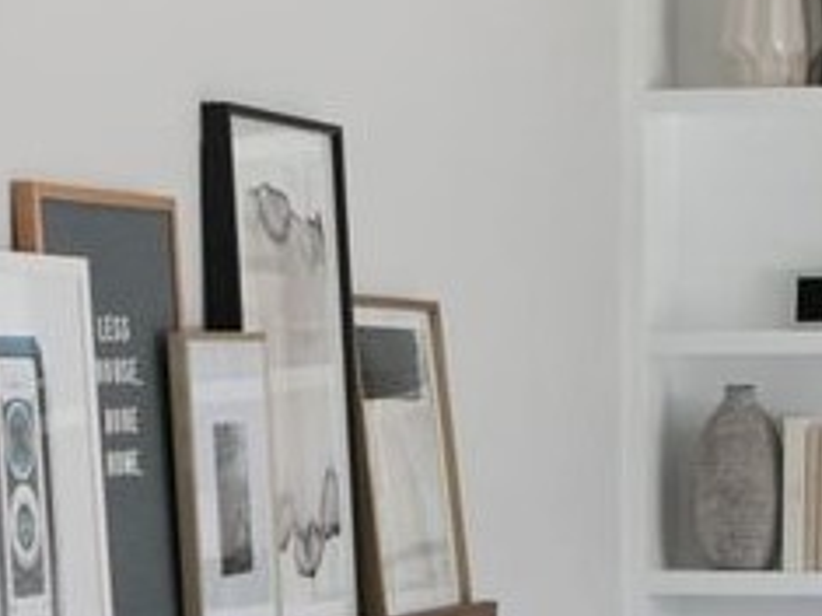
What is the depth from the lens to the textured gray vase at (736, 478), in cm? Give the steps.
Opposite edges: (736, 384), (736, 572)
Real size parallel to the image plane ≈ 32.6 cm
Size in the image = 572 - 384 = 188 px
Focal length ≈ 3560 px
Depth = focal length * real size / size in the image = 3560 * 32.6 / 188 = 617.3 cm
